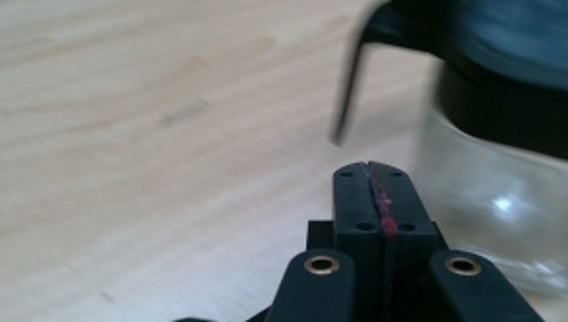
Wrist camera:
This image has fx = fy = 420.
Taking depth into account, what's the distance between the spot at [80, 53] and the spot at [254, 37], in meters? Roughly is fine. Close to 0.10 m.
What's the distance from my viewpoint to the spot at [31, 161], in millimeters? About 198 mm.
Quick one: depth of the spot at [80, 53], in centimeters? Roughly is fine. The depth is 25 cm.
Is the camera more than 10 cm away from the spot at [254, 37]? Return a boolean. True
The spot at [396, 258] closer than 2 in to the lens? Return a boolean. False
